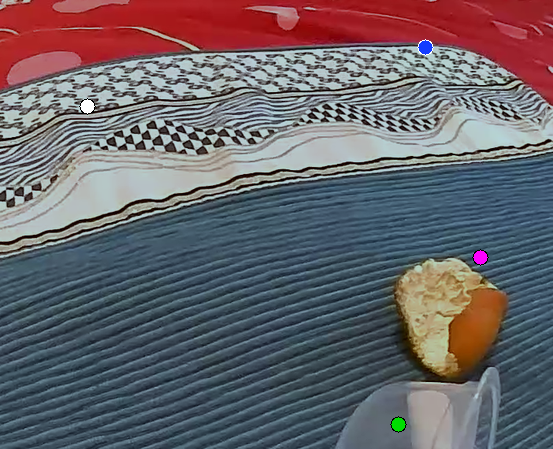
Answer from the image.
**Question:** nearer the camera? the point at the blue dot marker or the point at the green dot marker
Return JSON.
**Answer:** {"answer": "point at the green dot marker"}

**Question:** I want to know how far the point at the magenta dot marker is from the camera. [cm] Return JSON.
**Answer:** {"answer_cm": 21.9}

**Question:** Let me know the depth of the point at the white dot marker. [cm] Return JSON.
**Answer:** {"answer_cm": 28.6}

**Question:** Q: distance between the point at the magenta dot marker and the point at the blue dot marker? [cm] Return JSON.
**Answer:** {"answer_cm": 28.5}

